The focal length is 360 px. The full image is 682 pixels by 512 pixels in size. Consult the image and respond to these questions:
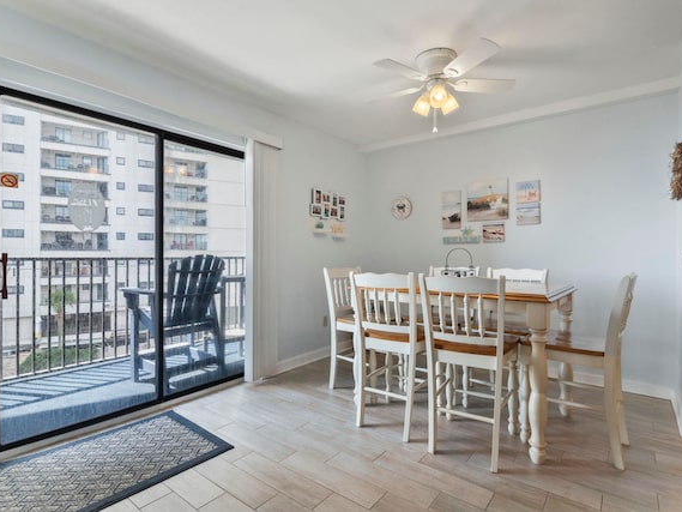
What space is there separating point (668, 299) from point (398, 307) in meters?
2.30

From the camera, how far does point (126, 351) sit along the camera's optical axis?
274cm

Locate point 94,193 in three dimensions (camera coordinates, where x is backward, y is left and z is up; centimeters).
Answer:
(-245, 166, 42)

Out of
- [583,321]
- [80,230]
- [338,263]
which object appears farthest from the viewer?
[338,263]

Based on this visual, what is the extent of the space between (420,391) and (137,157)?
112 inches

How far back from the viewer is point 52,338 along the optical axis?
237cm

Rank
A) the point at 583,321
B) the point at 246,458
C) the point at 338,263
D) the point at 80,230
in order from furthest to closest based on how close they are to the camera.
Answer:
the point at 338,263, the point at 583,321, the point at 80,230, the point at 246,458

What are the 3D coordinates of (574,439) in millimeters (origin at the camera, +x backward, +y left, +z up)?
(-2137, -1437, -1125)

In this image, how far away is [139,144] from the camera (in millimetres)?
2684

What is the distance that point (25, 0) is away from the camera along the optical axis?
1.95 meters

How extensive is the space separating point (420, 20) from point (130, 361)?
3.09 metres

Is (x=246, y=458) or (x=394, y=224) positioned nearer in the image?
(x=246, y=458)

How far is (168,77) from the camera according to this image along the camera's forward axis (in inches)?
107

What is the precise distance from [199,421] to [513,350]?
6.94ft

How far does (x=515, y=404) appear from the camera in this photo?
2.27 meters

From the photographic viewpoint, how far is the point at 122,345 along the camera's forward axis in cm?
271

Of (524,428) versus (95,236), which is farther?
(95,236)

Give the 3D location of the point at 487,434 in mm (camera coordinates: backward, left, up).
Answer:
(-2230, -932, -1134)

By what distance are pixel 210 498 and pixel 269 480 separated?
0.28 m

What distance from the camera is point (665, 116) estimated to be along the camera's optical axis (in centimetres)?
277

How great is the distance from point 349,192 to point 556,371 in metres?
2.87

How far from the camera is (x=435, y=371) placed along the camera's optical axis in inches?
82.9
